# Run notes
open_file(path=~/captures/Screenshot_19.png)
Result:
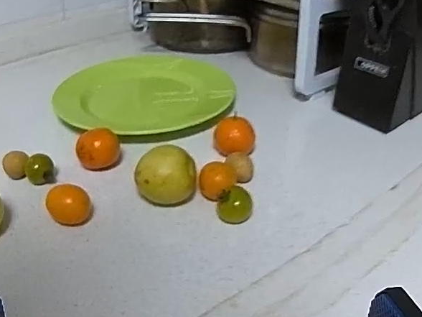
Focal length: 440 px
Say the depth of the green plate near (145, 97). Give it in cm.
about 54.3cm
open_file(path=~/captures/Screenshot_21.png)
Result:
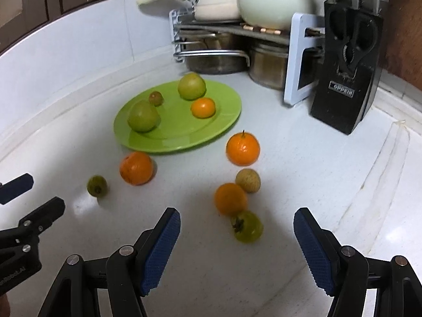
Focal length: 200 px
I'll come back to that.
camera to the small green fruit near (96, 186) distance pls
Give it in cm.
about 19.5cm
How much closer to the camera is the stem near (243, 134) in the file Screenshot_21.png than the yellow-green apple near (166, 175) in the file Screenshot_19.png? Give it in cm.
11.9cm
